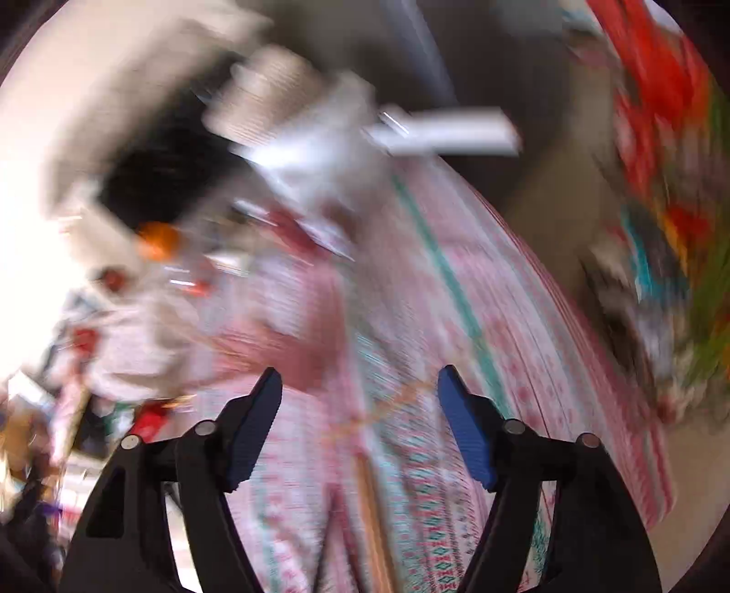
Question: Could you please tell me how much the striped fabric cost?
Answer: I'm afraid the photo can't show what the fabric cost, so I can't tell.

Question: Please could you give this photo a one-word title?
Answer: Clutter

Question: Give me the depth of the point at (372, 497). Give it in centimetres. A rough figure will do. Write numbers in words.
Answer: twenty-four centimetres

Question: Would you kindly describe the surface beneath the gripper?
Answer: It is covered with a patterned, striped fabric in pink, white and green.

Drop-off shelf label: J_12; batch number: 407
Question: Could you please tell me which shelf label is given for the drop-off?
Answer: The drop-off shelf label is J_12.

